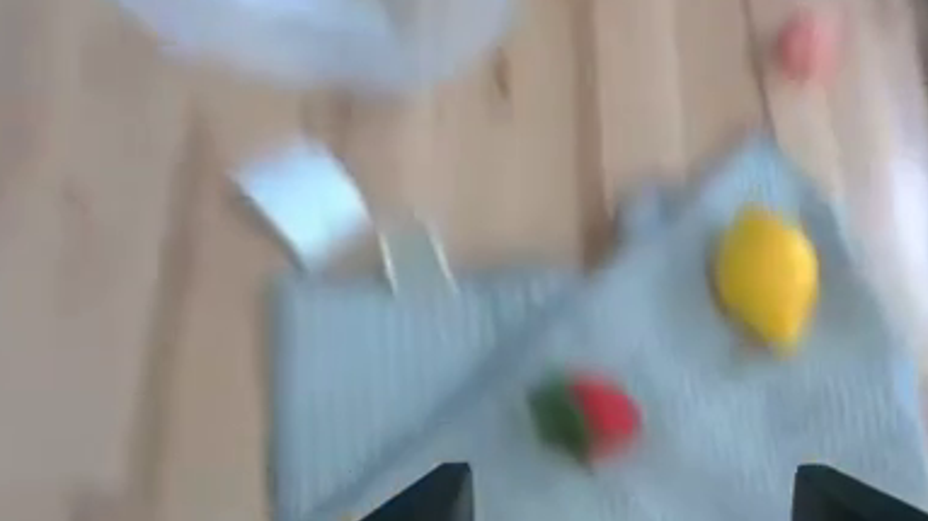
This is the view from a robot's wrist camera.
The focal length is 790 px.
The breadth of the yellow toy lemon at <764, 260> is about 0.046 m.
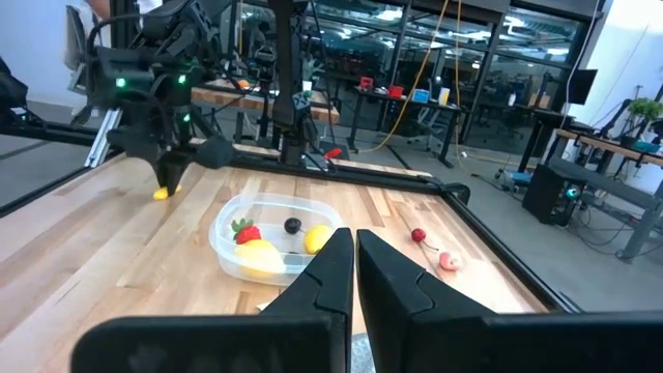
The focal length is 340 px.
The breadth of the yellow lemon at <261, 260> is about 0.044 m.
